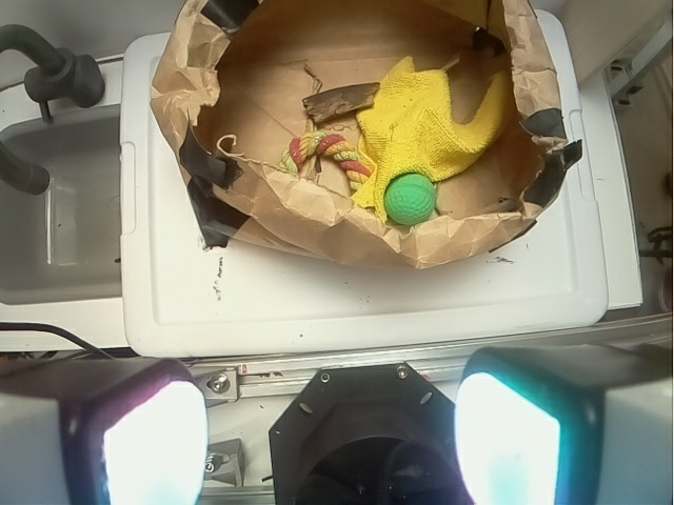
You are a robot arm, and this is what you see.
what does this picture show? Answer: a robot gripper's view of an open brown paper bag on a white plastic surface, with a yellow cloth, a green ball, a piece of colorful rope and a piece of wood or bark inside, next to a sink.
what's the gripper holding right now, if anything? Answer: nothing, it's empty
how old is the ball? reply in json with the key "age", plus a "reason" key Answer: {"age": null, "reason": "can't tell the ball's age from a photo"}
What is the distance between the camera and the surface at column 316, row 35? Tell me briefly. Answer: 28.0 centimeters.
Quick one: depth of the cloth at column 433, row 121? Tell me briefly. Answer: Maybe 25.1 centimeters.
